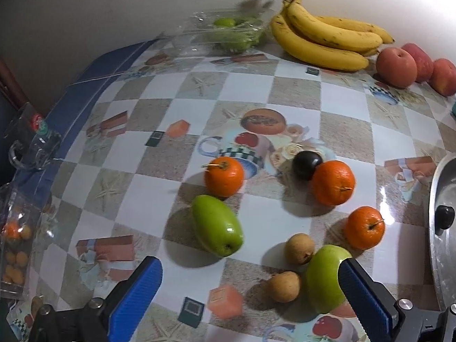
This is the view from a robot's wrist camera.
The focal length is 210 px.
Nearer to camera: the orange near <334, 182>, or the small dark round plum near <305, 162>?
Should be the orange.

Quick one: is the big green fruit near <219, 230> under 2 centimetres wide? True or false?
False.

What's the span of the big green fruit near <219, 230> along its longest direction, in centimetres? A rough figure will do.
I'd put the big green fruit near <219, 230> at 5 centimetres.

What depth would a depth sensor at the camera report for the big green fruit near <219, 230>, in centimetres? A rough figure will do.
I'd estimate 16 centimetres.

